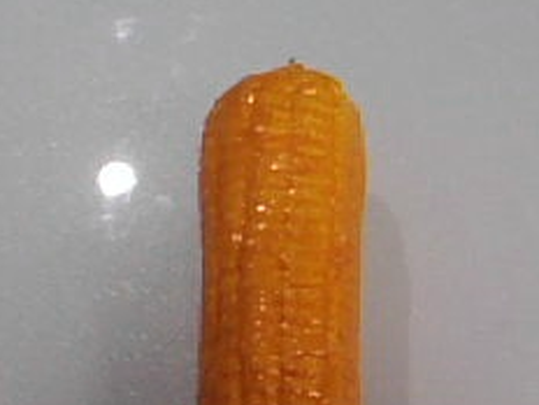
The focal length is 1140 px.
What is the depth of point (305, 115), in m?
0.293
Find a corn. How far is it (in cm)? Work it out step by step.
Location: (282, 143)
Endpoints: (204, 333), (359, 334)
Apparent span = √((359 - 204)² + (334 - 333)²) = 155 px
Physical span ≈ 3.8 cm
Distance from the camera = focal length · physical span / apparent span = 1140 · 3.8 / 155 = 27.9 cm
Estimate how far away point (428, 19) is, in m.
0.359
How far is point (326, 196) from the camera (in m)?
0.284
